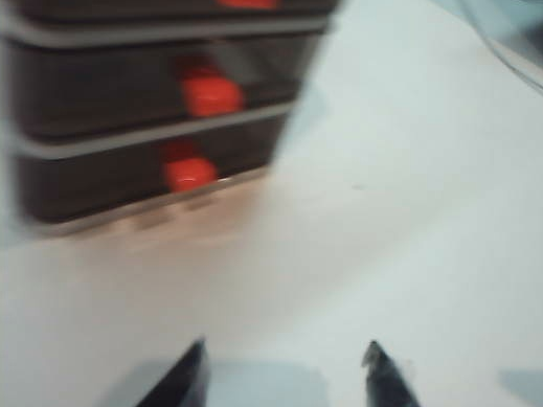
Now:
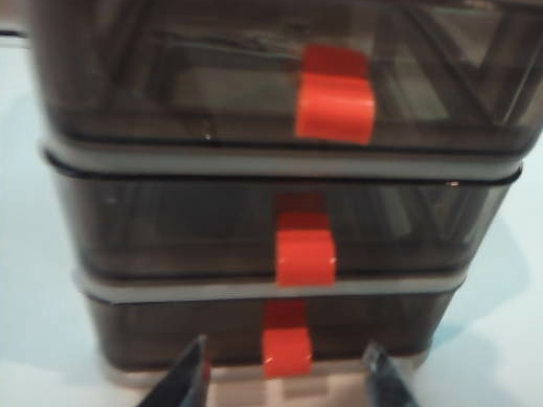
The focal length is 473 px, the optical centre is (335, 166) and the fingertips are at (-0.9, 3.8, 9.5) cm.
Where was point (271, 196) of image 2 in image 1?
[167, 58]
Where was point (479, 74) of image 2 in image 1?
out of view
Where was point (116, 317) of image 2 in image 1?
[52, 174]
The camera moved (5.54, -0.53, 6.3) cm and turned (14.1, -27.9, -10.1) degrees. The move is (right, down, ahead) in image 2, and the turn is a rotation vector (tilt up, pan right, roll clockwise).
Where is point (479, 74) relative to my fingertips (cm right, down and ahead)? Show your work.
In image 1: out of view, so can't triangulate
Depth: about 11.9 cm
Right of the camera = (x - centre x) * depth / focal length = (479 - 335) * 11.9 / 473 = 3.6 cm
Down from the camera = (y - centre y) * depth / focal length = (74 - 166) * 11.9 / 473 = -2.3 cm
Offset = (right, down, depth) - fingertips = (3.6, -2.3, 11.9) - (-0.9, 3.8, 9.5) = (4.5, -6.1, 2.4) cm
Between the fingers? no
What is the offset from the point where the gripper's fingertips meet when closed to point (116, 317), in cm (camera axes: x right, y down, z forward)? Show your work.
In image 1: (52, 174)
Lens distortion: small
Without the rotation = (52, 174) rotated by (-14.1, 27.9, 10.1) degrees = (300, 260)
Shift in x = 300 - 116 = 184 px
Pixels from centre = 300 - 335 = -35 px
Depth = (focal length * move right - pixels from centre * move ahead) / shift = (473 * 5.54 - (-35) * 6.3) / 184 = (2620.42 - (-220.5)) / 184 = 2840.92 / 184 = 15.4 cm
Right of the camera = (x - centre x) * depth / focal length = (116 - 335) * 15.4 / 473 = -7.1 cm
Down from the camera = (y - centre y) * depth / focal length = (317 - 166) * 15.4 / 473 = 4.9 cm
Offset = (right, down, depth) - fingertips = (-7.1, 4.9, 15.4) - (-0.9, 3.8, 9.5) = (-6.2, 1.1, 5.9) cm
Between the fingers? no
